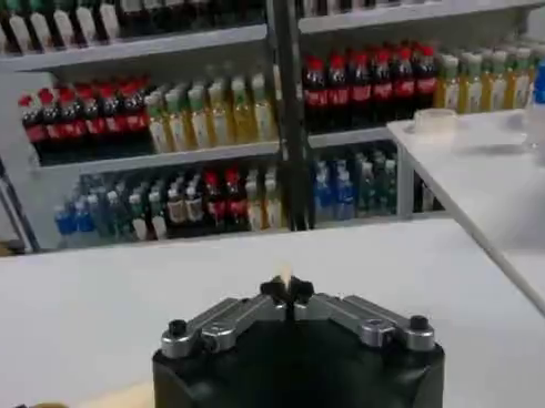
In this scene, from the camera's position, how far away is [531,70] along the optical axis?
1145 mm

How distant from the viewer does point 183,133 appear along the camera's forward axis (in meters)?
1.256

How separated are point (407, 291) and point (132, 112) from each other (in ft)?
3.680

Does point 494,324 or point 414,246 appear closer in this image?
point 494,324

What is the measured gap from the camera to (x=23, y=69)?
118.7 cm

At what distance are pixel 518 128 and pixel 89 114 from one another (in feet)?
4.153

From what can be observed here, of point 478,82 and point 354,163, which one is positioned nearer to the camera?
point 478,82

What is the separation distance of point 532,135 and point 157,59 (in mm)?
1285

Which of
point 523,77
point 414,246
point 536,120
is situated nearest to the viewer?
point 414,246

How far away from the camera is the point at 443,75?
3.835 ft

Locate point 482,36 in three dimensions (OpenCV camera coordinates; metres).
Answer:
(0.799, -0.639, 1.388)

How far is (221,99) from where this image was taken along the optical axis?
1.225 meters

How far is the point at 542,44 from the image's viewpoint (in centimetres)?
117.1

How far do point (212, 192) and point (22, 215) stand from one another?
0.660m

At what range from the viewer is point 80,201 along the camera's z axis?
1.376m

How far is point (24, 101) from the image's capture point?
1246mm

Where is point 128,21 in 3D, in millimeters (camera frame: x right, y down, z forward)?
(-453, -571, 1161)

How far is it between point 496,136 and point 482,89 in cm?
43.1

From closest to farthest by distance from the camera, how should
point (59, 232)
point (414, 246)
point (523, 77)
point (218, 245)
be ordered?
point (414, 246)
point (218, 245)
point (523, 77)
point (59, 232)

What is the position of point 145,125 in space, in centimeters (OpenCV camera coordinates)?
(-43.0, -26.5, 125.8)

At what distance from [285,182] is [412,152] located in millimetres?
544

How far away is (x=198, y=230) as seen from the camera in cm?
137.6

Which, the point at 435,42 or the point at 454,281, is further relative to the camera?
the point at 435,42
